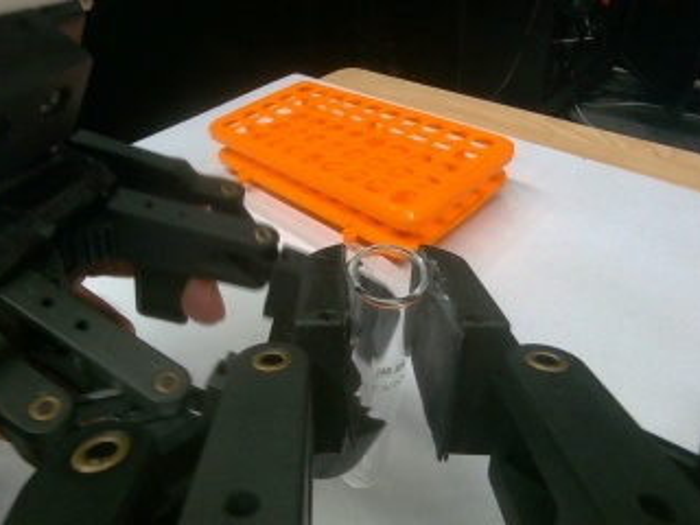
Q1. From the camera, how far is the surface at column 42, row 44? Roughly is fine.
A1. Estimated at 0.12 m.

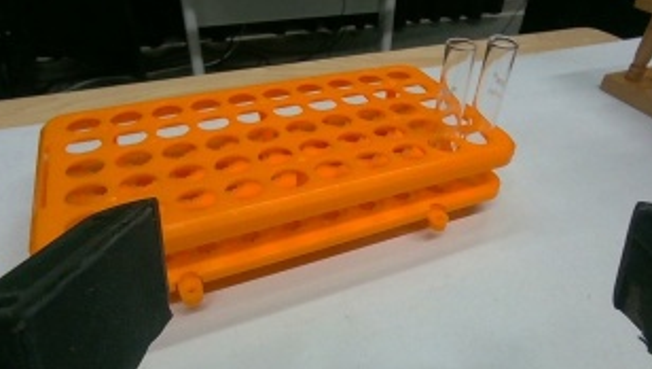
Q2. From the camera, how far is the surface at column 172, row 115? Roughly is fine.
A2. Estimated at 0.29 m.

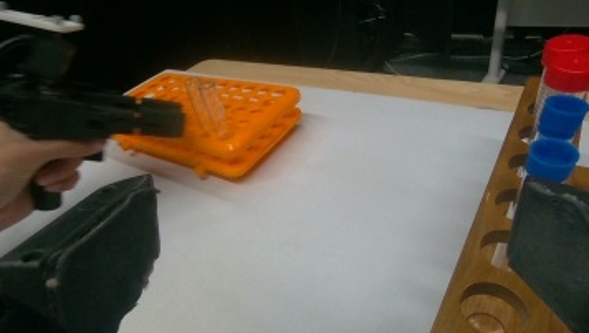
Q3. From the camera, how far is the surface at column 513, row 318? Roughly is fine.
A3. Estimated at 0.13 m.

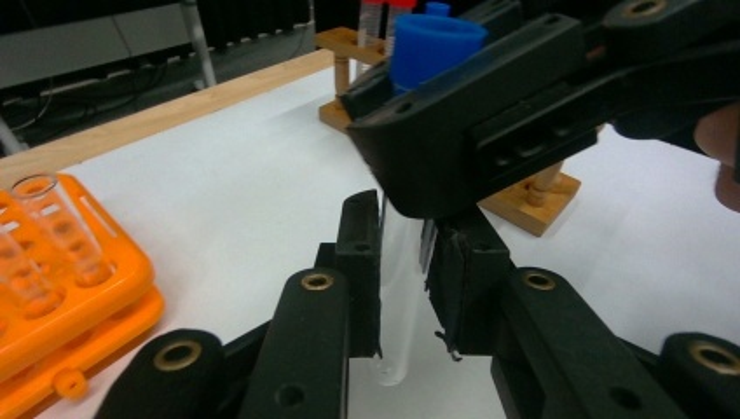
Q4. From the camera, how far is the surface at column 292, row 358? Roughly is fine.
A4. Estimated at 0.05 m.

